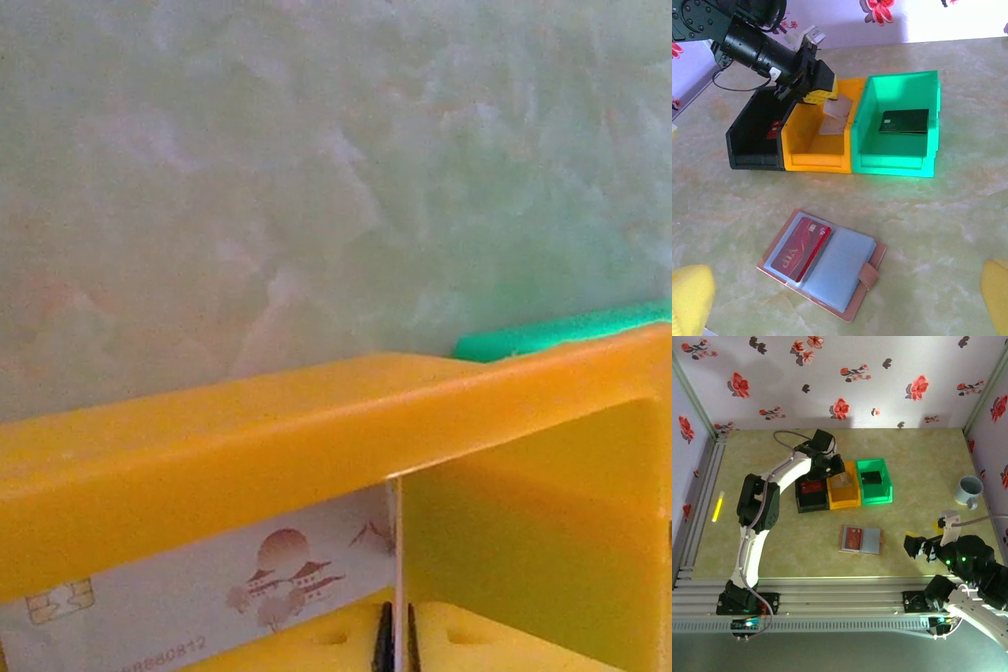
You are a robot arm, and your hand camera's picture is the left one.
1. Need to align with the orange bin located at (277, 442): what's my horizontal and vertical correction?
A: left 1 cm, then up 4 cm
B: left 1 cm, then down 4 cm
A
